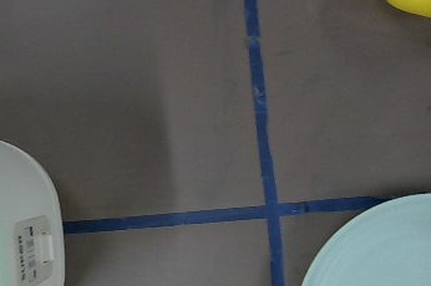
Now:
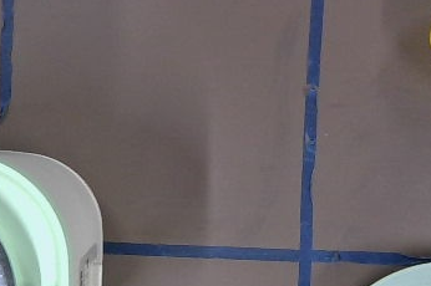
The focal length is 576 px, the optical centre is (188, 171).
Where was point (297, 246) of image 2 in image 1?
[262, 202]
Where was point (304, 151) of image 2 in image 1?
[255, 103]
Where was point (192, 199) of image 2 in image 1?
[149, 168]
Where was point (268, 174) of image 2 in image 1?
[222, 132]
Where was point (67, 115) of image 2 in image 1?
[15, 101]
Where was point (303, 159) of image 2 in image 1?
[255, 112]
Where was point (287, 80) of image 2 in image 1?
[227, 35]
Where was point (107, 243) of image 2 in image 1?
[69, 222]
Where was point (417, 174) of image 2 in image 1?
[375, 111]
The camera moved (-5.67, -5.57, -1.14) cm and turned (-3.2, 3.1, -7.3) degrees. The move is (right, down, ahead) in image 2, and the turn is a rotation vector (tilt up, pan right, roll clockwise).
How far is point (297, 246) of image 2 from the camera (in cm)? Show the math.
Match in image 1: (262, 202)
Lens distortion: small
Without the rotation = (262, 202) rotated by (3.2, -3.1, 7.3) degrees = (228, 177)
Disparity in x = 228 - 297 = -69 px
Pixels from centre = 228 - 188 = 40 px
Depth = (focal length · move right - pixels from centre · move ahead) / disparity = (576 · (-5.67) - 40 · (-1.14)) / (-69) = (-3265.92 - (-45.6)) / (-69) = -3220.32 / (-69) = 46.7 cm
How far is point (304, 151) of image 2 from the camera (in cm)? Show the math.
Match in image 1: (255, 103)
Lens distortion: small
Without the rotation = (255, 103) rotated by (3.2, -3.1, 7.3) degrees = (234, 78)
Disparity in y = 78 - 151 = -73 px
Pixels from centre = 78 - 171 = -93 px
Depth = (focal length · move down - pixels from centre · move ahead) / disparity = (576 · (-5.57) - (-93) · (-1.14)) / (-73) = (-3208.32 - 106.02) / (-73) = -3314.34 / (-73) = 45.4 cm
